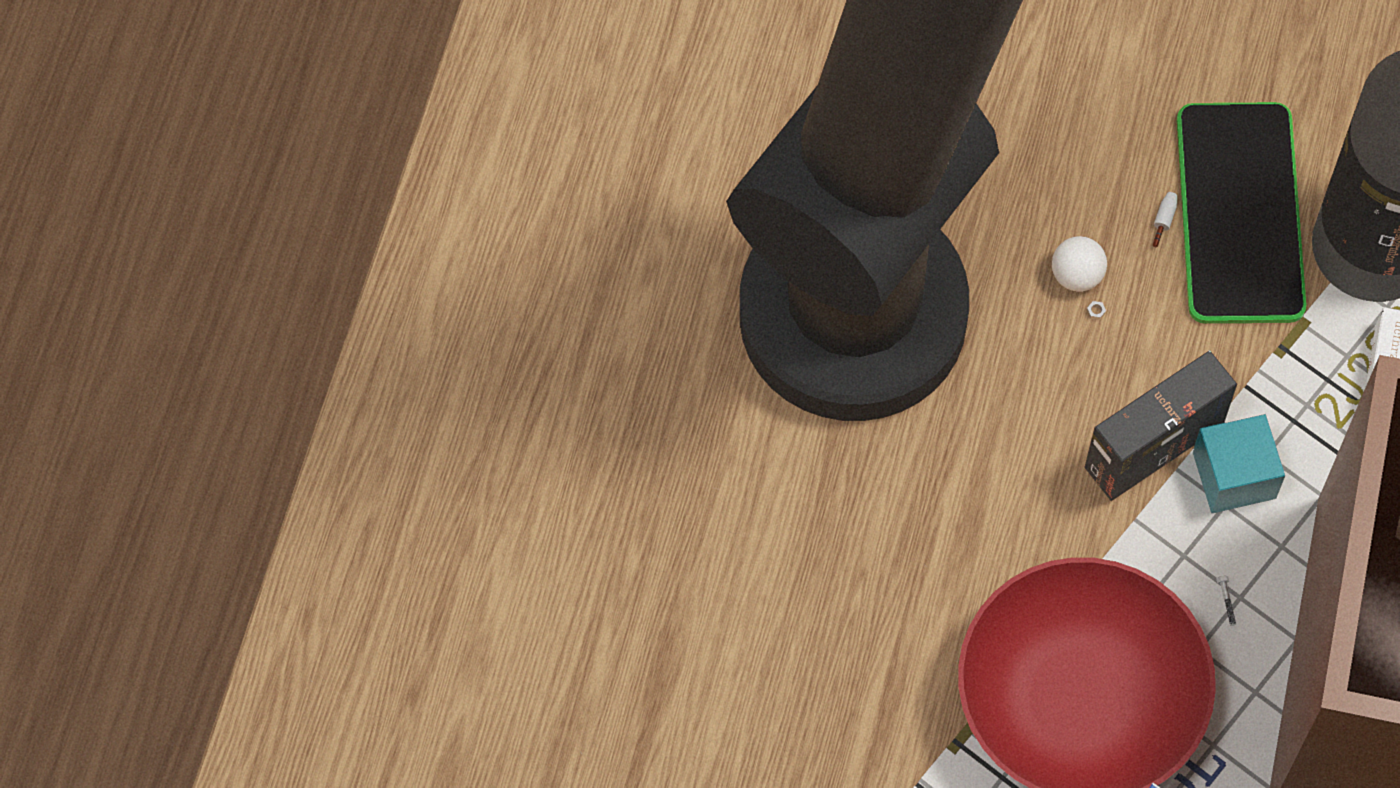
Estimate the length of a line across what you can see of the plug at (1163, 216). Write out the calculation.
Actual size ≈ 3.5 cm
Edges: (1154, 246), (1172, 193)
Apparent size = √((1172 - 1154)² + (246 - 193)²) = 56 px
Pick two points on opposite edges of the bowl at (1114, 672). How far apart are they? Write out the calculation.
Actual size ≈ 14.5 cm
Edges: (958, 672), (1214, 672)
Apparent size = 1214 - 958 = 256 px
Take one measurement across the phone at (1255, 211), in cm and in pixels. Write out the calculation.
Actual size ≈ 7.0 cm
Edges: (1183, 216), (1298, 209)
Apparent size = √((1298 - 1183)² + (216 - 209)²) = 115 px
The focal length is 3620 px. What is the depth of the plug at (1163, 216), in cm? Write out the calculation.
Distance from the camera = focal length · actual size / apparent size = 3620 · 3.5 / 56 = 226.2 cm
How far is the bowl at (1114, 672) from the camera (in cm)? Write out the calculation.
Distance from the camera = focal length · actual size / apparent size = 3620 · 14.5 / 256 = 205.0 cm
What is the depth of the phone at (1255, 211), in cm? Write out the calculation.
Distance from the camera = focal length · actual size / apparent size = 3620 · 7.0 / 115 = 220.3 cm
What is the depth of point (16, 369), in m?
3.178
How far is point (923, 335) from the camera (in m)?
2.134
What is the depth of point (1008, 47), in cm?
224.3
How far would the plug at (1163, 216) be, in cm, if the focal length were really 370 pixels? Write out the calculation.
Distance from the camera = focal length · actual size / apparent size = 370 · 3.5 / 56 = 23.1 cm
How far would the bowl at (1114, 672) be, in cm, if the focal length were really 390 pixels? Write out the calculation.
Distance from the camera = focal length · actual size / apparent size = 390 · 14.5 / 256 = 22.1 cm
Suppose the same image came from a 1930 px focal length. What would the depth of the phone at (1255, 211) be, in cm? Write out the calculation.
Distance from the camera = focal length · actual size / apparent size = 1930 · 7.0 / 115 = 117.5 cm
